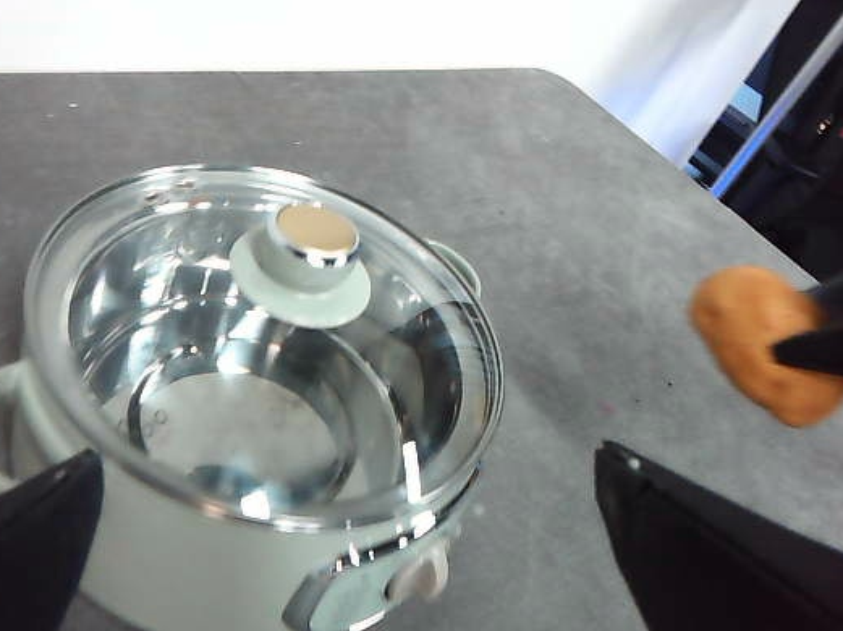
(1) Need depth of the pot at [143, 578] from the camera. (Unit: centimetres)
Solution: 32.6
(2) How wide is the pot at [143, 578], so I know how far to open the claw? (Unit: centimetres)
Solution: 22.7
